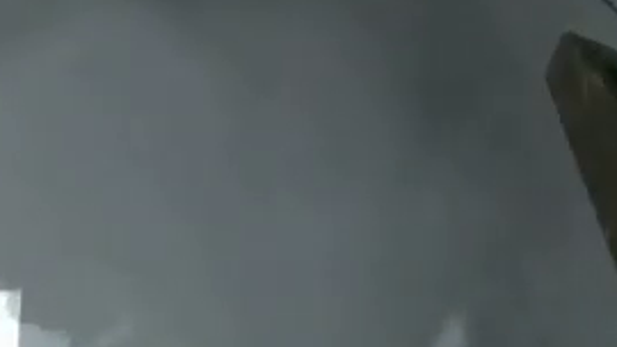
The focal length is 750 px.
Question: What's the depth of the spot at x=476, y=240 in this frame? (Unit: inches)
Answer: 8.3

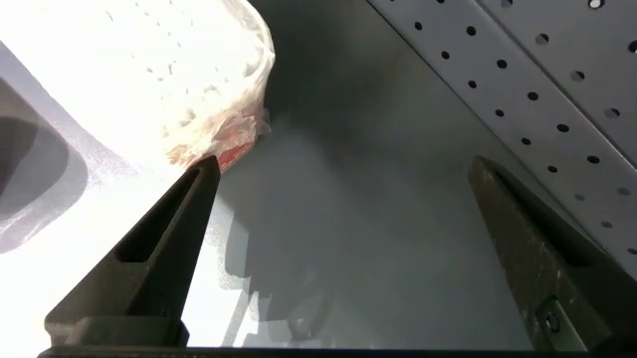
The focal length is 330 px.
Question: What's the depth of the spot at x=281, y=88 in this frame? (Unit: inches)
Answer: 7.7

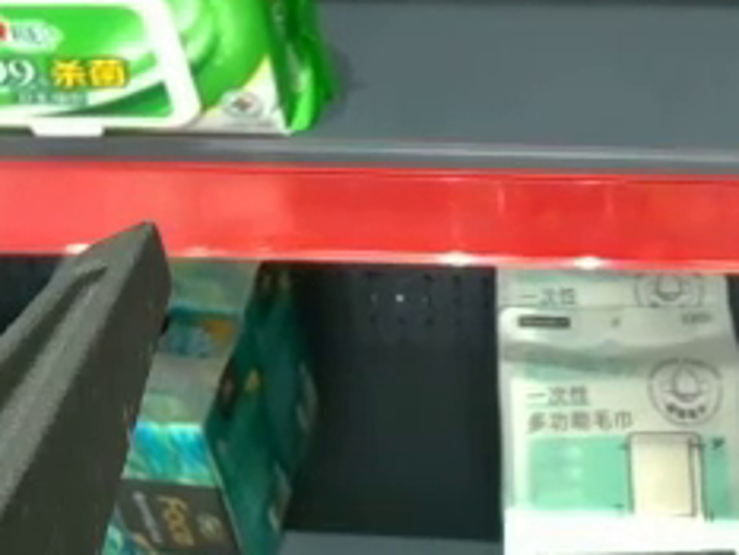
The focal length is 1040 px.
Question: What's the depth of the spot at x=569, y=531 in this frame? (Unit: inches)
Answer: 26.7

